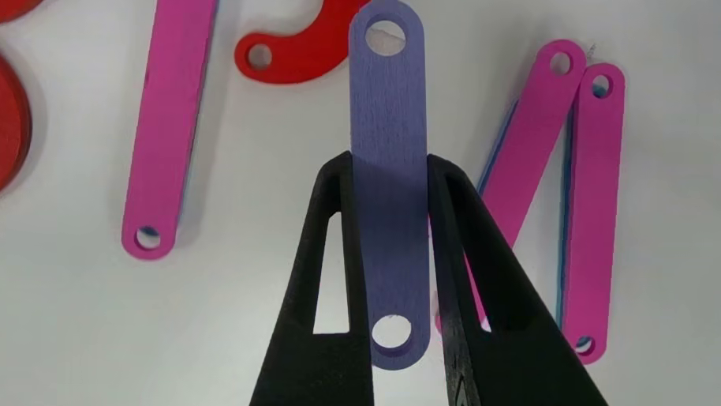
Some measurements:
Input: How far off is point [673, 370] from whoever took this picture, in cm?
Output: 24.8
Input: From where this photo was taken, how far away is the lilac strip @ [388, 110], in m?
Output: 0.123
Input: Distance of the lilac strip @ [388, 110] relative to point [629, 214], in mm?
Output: 159
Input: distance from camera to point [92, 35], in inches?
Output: 7.4
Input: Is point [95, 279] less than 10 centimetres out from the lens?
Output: Nope.
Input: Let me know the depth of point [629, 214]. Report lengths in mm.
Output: 229
